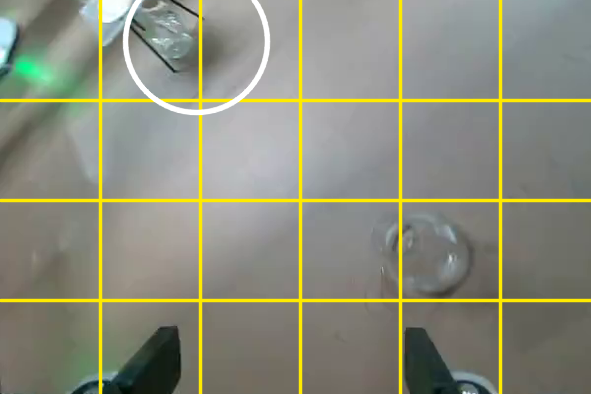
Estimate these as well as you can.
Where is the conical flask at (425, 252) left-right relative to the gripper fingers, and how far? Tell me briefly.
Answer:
From here, 13.1 cm to the right.
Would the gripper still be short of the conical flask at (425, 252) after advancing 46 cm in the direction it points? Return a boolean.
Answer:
false
